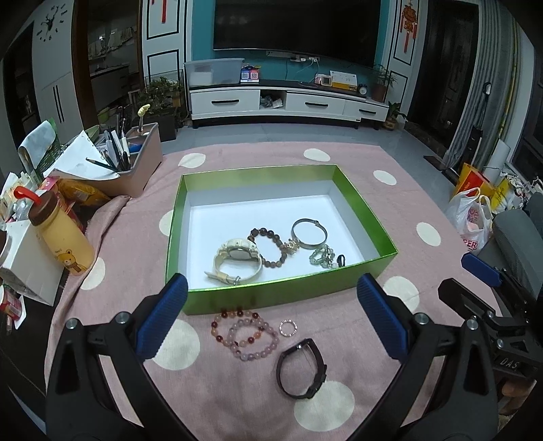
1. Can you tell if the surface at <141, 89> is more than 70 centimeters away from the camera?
Yes.
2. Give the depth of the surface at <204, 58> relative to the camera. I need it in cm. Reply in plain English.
Around 147.4 centimeters.
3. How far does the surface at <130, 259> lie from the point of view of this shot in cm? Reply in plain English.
27.1 centimeters.
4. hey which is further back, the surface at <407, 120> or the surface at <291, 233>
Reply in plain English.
The surface at <407, 120> is further away.
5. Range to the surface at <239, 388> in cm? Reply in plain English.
The depth is 16.9 centimeters.
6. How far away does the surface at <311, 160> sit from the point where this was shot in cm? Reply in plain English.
51.4 centimeters or so.
